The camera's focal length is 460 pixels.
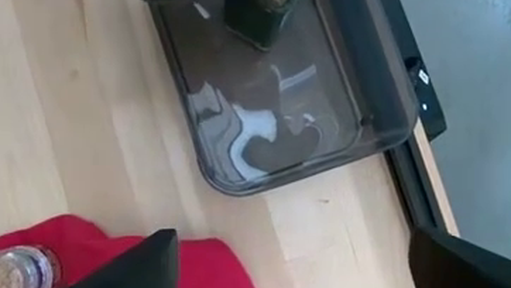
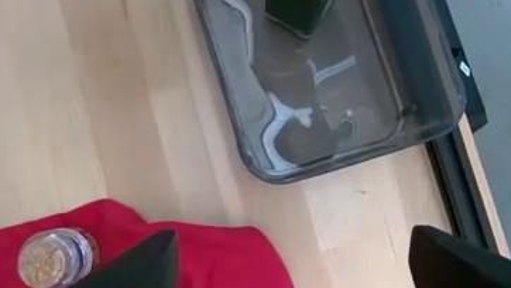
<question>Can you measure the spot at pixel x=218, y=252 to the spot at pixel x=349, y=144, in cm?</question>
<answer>13.2 cm.</answer>
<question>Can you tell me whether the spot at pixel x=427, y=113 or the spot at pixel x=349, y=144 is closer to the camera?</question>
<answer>The spot at pixel x=427, y=113.</answer>
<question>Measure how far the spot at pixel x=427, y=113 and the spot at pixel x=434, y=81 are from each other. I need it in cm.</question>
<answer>2.0 cm.</answer>
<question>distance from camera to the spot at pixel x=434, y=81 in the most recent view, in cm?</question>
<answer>29.0 cm.</answer>
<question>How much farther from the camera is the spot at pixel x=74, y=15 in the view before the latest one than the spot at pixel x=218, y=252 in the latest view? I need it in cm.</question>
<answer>5.9 cm.</answer>
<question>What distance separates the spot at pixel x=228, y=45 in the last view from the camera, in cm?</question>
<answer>36.5 cm.</answer>
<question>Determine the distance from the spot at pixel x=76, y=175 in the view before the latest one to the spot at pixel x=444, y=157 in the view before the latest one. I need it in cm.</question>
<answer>116.4 cm.</answer>
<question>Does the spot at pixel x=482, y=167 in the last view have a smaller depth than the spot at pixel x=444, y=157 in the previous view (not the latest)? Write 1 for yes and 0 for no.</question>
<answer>1</answer>
